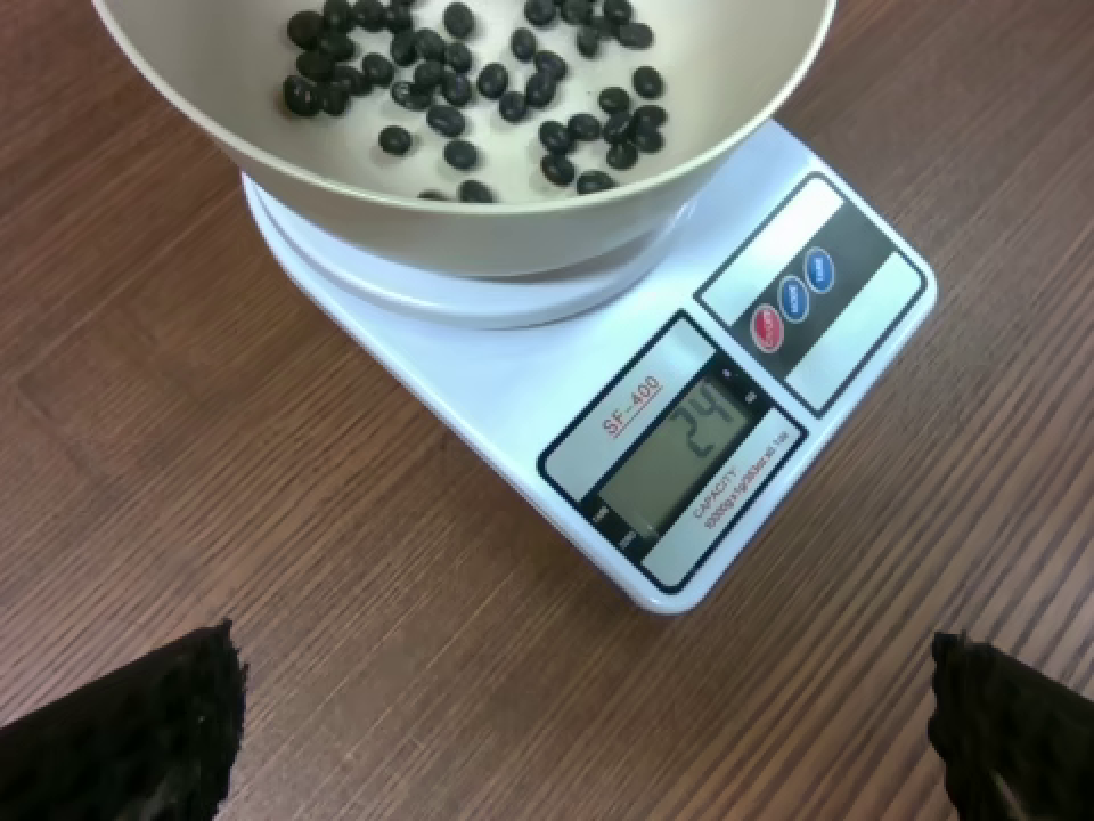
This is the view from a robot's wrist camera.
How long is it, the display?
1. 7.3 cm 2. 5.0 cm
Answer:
2
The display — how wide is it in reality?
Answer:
2.0 cm.
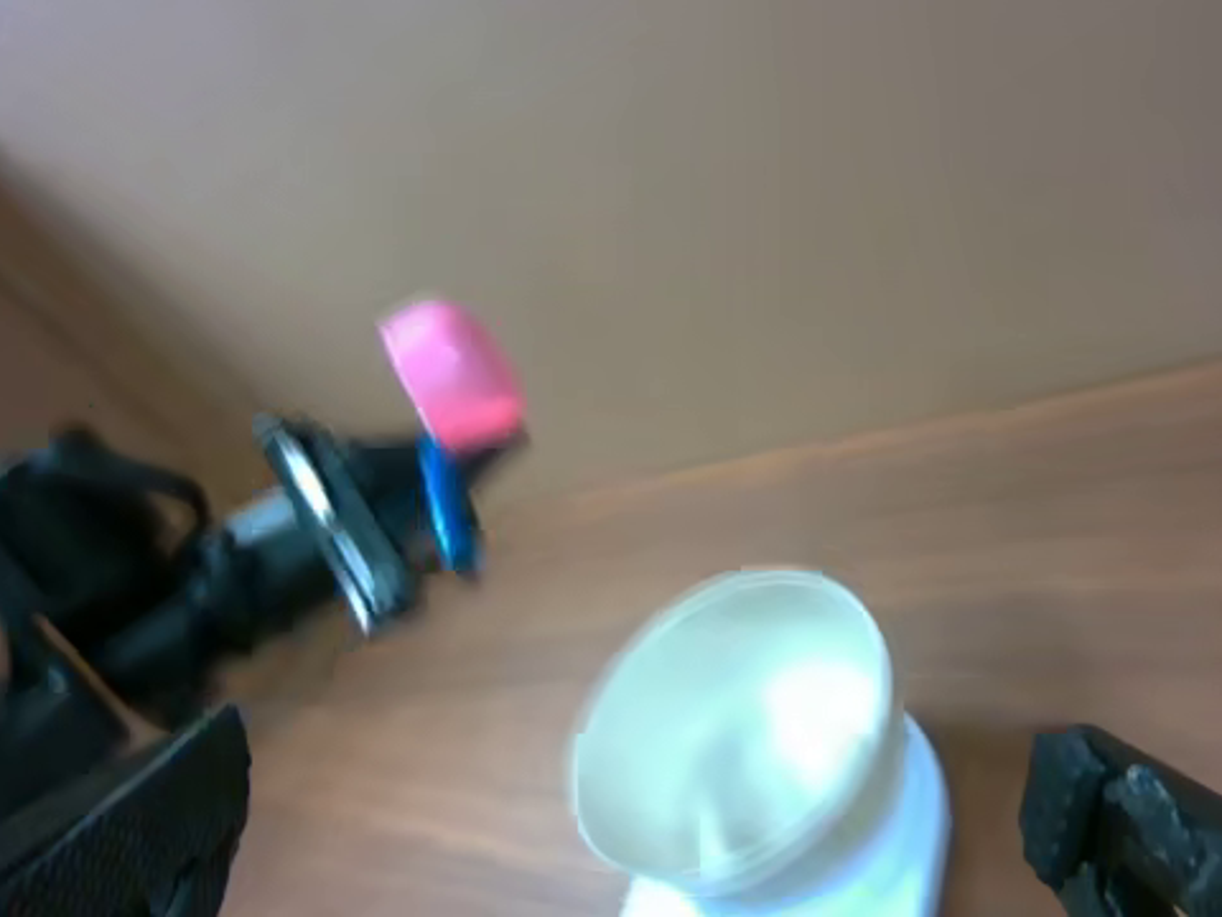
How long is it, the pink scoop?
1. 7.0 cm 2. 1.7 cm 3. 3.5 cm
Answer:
1
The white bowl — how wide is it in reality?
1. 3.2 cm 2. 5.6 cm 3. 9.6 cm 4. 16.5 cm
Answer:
4
